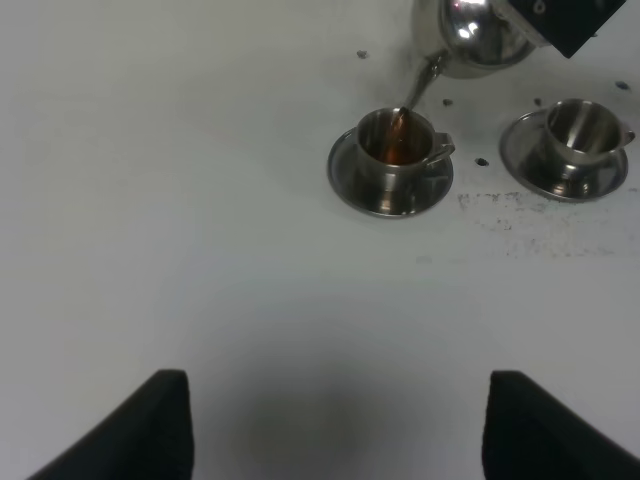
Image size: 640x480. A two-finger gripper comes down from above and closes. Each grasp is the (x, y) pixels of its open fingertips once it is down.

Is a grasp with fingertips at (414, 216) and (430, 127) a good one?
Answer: Yes

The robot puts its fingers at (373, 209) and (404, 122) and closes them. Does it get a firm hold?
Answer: Yes

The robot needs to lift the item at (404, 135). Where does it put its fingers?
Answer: [[326, 165], [451, 186]]

